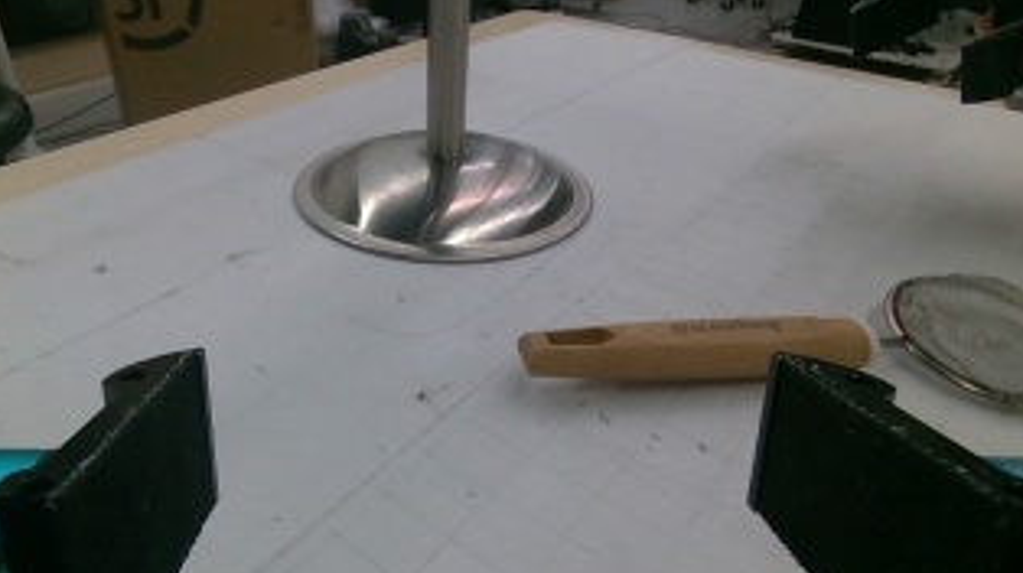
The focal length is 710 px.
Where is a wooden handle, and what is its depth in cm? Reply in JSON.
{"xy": [685, 349], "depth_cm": 23.3}
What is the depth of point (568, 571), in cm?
18.6
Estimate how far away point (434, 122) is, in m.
0.336
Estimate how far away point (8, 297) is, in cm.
28.2
